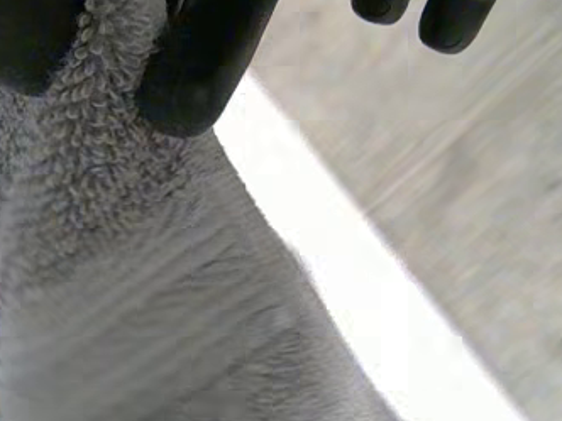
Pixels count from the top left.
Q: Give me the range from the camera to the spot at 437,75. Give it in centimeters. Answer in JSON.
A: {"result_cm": 67.6}
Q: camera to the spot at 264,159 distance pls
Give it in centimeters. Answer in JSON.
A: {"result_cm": 62.9}
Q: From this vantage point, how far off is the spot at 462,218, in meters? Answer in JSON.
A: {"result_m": 0.655}
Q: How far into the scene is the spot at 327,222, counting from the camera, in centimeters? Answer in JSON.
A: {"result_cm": 62.5}
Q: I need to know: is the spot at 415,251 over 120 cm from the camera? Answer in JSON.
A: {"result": false}
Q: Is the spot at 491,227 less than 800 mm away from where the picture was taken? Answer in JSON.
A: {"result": true}
